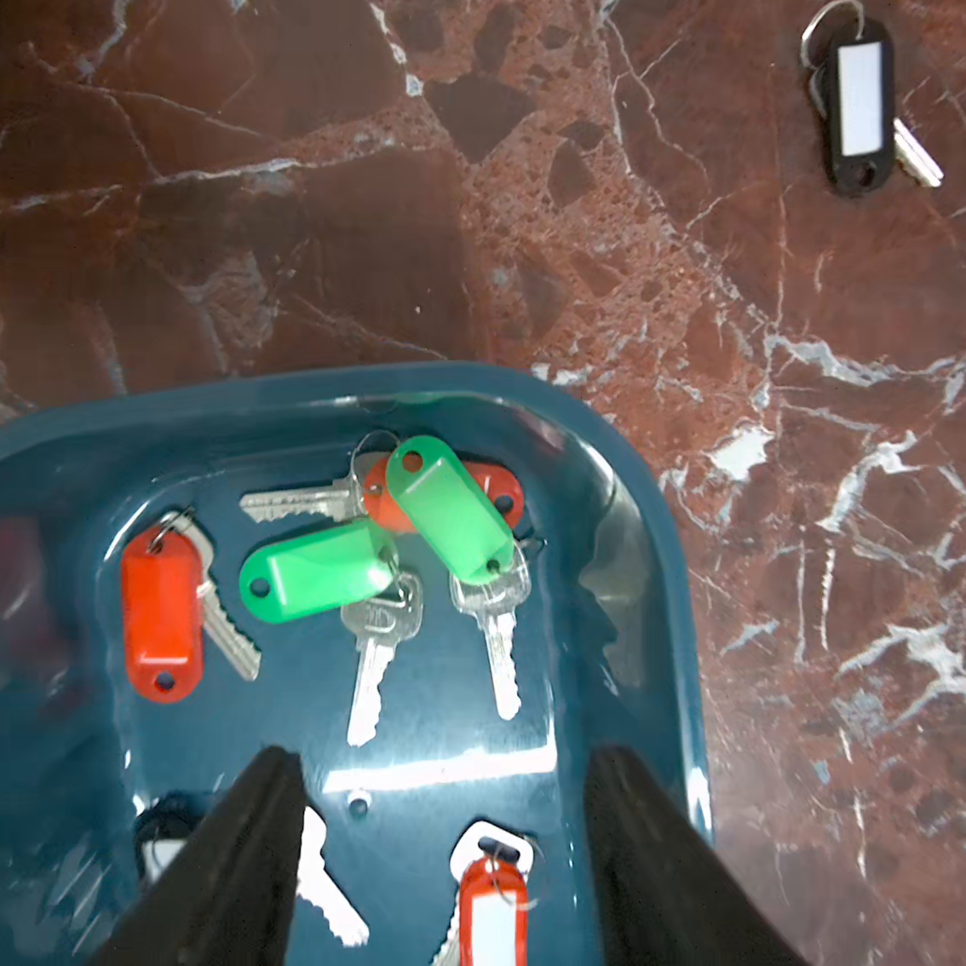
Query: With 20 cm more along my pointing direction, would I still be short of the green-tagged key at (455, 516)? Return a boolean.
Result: False
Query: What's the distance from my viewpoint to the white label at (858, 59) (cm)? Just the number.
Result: 17.6
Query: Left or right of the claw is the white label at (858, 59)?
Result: right
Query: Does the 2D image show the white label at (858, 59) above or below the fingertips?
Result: Above
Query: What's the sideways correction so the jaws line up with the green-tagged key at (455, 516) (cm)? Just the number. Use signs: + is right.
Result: 0.4
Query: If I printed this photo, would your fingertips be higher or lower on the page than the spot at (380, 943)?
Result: Higher
